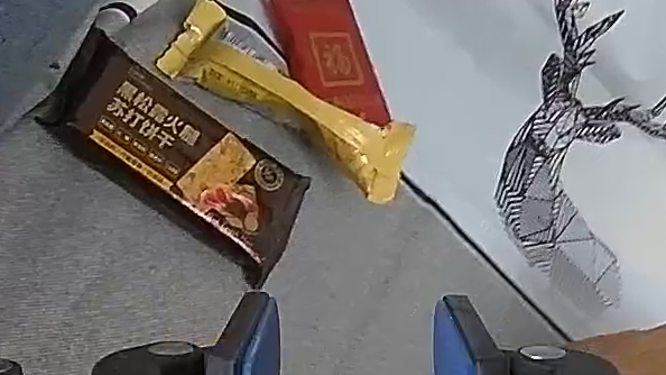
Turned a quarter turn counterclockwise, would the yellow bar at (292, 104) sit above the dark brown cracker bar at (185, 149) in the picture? Yes.
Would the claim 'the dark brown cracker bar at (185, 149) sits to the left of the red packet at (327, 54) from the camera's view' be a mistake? No.
